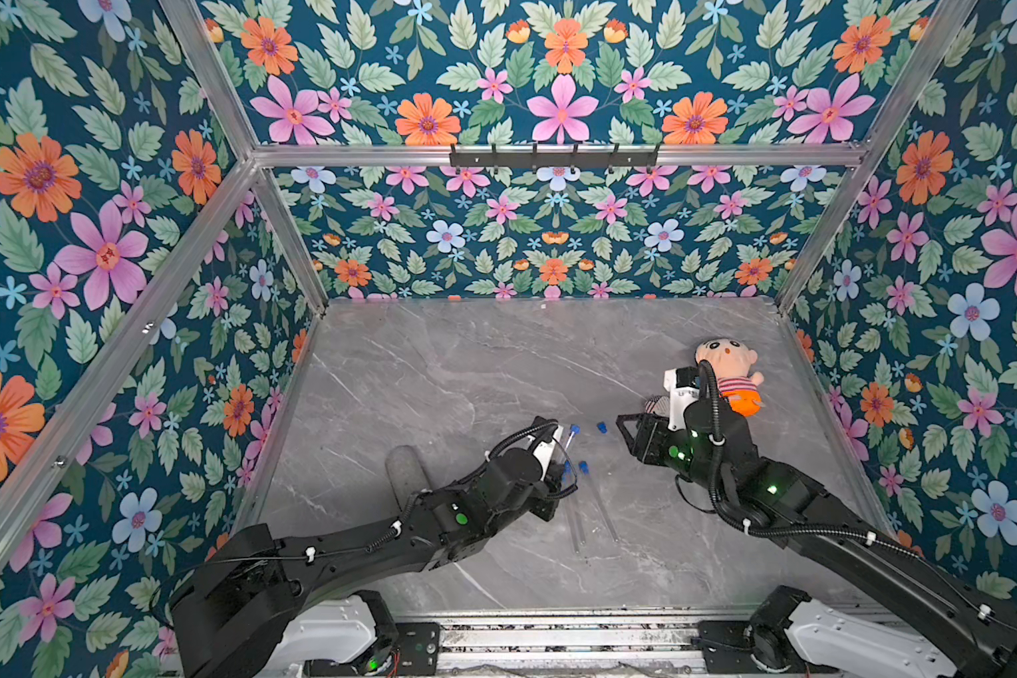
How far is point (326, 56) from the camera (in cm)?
82.2
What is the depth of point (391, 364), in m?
1.110
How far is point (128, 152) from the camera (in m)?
0.692
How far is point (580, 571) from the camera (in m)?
0.833
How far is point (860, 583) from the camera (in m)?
0.492
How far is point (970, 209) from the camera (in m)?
0.750
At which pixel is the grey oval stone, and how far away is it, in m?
(406, 473), 0.910 m
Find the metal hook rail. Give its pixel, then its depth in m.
(495, 160), 0.942 m
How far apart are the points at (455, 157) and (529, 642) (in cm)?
85.5
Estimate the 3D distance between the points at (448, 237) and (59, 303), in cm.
68.7
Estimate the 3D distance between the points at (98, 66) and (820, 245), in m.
1.317
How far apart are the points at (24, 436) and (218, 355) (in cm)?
35.8
